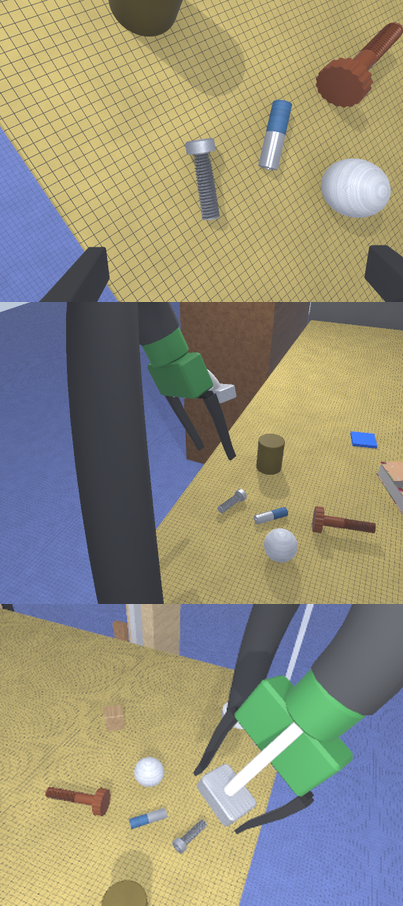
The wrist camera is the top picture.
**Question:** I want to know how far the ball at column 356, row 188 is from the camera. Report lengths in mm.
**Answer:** about 208 mm

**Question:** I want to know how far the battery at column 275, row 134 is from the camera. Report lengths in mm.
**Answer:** about 221 mm

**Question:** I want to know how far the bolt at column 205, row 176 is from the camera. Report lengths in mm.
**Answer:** about 198 mm

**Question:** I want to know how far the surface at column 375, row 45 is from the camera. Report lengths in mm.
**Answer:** about 245 mm

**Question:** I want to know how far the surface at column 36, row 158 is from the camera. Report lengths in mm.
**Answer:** about 177 mm

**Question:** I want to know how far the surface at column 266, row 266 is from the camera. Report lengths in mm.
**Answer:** about 233 mm

